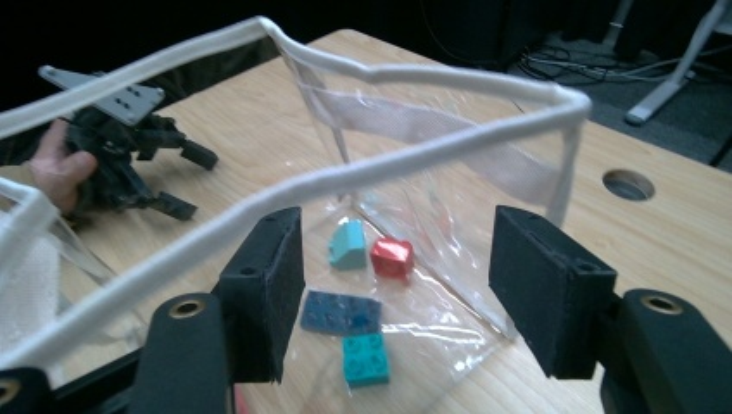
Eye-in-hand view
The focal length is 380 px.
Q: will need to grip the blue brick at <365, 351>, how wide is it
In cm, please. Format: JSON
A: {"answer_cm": 3.1}
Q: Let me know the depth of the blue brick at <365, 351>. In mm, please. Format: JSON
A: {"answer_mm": 272}
